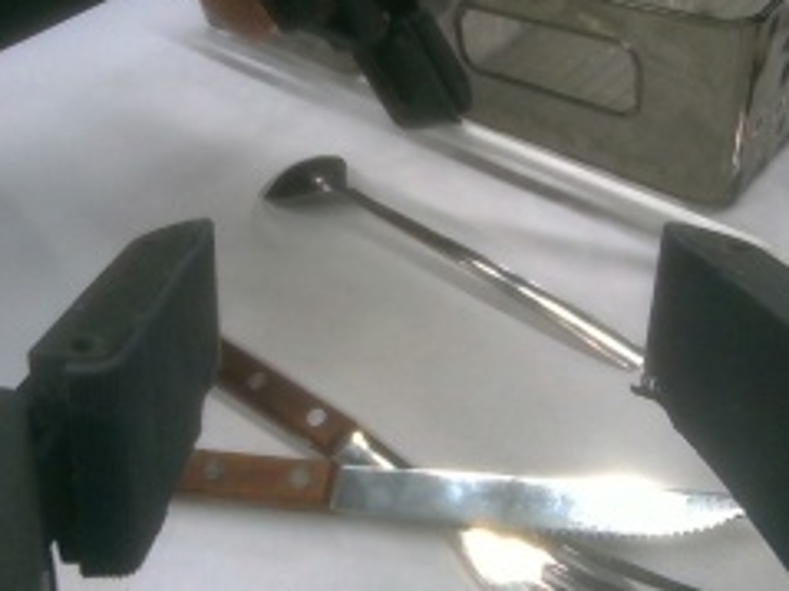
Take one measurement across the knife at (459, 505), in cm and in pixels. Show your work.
Real span ≈ 1.3 cm
Opposite edges: (458, 525), (462, 472)
Apparent span = √((462 − 458)² + (525 − 472)²) = 53 px
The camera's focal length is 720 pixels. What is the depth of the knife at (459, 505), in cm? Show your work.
Depth = focal length × real span ÷ apparent span = 720 × 1.3 ÷ 53 = 17.7 cm
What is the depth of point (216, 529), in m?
0.21
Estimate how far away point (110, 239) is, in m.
0.33
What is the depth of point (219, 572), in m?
0.20
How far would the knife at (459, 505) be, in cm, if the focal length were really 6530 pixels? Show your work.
Depth = focal length × real span ÷ apparent span = 6530 × 1.3 ÷ 53 = 160.2 cm
